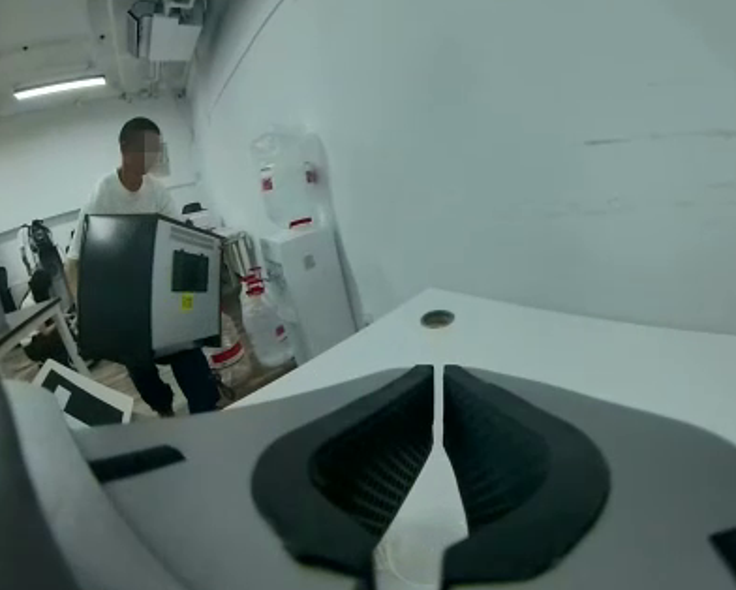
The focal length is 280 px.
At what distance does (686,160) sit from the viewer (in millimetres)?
275

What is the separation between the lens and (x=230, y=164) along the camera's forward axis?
8.434 feet

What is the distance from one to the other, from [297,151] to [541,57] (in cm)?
107.0

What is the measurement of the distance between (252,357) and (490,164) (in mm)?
1892

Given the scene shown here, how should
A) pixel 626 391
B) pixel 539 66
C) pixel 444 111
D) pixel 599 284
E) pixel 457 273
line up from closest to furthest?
pixel 626 391
pixel 539 66
pixel 599 284
pixel 444 111
pixel 457 273

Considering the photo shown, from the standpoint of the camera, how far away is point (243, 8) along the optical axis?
1.45 metres

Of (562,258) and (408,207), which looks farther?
(408,207)

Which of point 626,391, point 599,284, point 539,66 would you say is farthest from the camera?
point 599,284

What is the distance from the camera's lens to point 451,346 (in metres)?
0.47

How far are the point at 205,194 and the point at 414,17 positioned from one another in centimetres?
461.1

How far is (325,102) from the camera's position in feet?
3.47

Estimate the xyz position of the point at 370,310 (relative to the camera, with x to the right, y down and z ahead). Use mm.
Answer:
(12, 77, 1399)

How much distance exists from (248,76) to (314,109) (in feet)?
3.38

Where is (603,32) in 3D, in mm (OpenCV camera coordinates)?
(440, -499, 274)

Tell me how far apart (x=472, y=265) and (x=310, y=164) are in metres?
0.90

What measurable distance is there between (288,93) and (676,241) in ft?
5.63

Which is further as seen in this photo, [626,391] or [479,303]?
[479,303]

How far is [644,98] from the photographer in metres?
0.28

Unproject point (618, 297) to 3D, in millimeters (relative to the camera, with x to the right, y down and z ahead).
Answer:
(564, 37, 501)

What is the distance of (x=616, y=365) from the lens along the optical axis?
0.31 metres

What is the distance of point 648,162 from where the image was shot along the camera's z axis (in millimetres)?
335

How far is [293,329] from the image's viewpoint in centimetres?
150.1

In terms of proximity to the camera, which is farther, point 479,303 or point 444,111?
point 444,111
